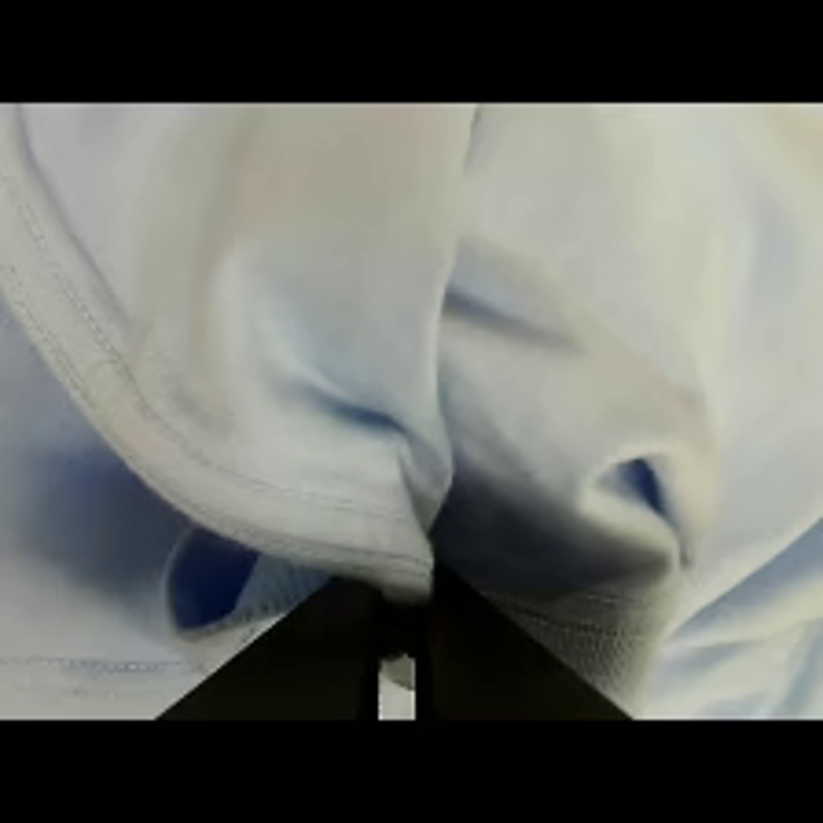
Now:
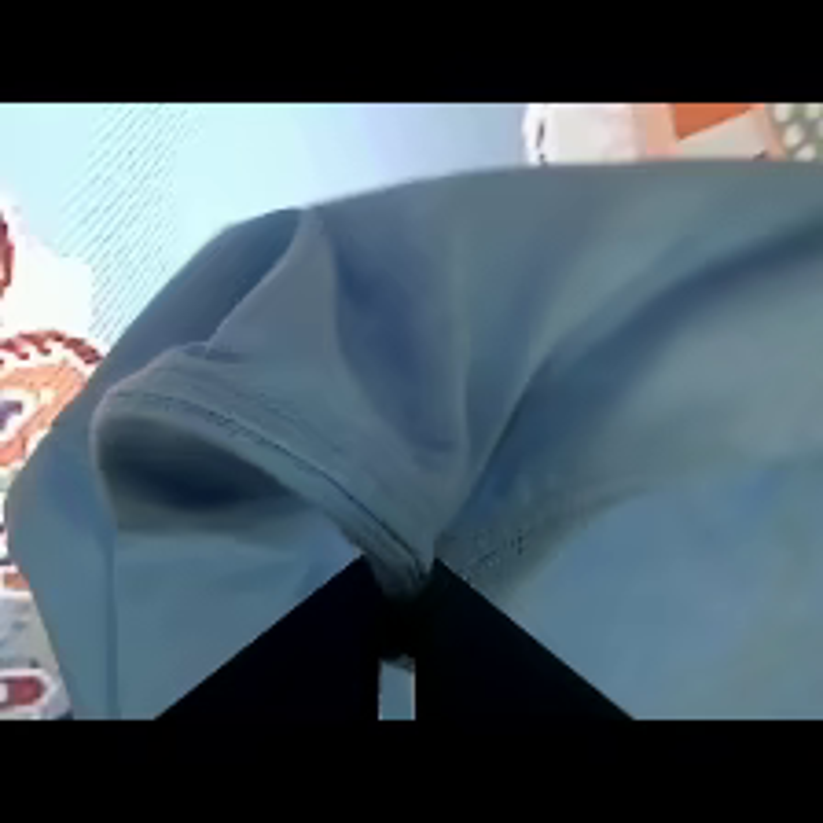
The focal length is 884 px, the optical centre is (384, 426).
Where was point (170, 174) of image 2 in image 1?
out of view
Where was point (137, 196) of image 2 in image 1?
out of view
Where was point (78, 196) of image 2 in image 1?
out of view
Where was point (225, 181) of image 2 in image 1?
out of view
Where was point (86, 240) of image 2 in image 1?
out of view
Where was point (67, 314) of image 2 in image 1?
out of view
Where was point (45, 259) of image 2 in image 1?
out of view
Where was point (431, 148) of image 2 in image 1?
out of view
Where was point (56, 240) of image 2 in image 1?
out of view
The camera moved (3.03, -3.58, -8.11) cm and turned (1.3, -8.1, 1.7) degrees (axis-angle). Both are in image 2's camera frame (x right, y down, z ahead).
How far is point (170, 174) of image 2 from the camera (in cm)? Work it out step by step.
In image 1: out of view, so can't triangulate
Depth by eye ≈ 24.6 cm
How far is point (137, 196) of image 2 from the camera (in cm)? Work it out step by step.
In image 1: out of view, so can't triangulate
Depth by eye ≈ 24.5 cm
